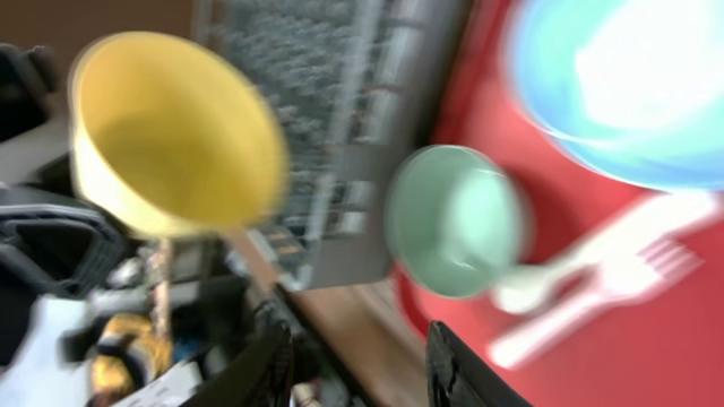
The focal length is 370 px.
the red tray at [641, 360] vertical misalignment, end effector frame:
down by 11.0 cm
the red tray offset left or right of the fingertips:
right by 17.4 cm
remaining stroke from the jaw tips to the red tray:
9.2 cm
forward distance from the fingertips along the tool axis to the green bowl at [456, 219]:
22.3 cm
the green bowl lateral position vs fingertips:
right by 8.7 cm
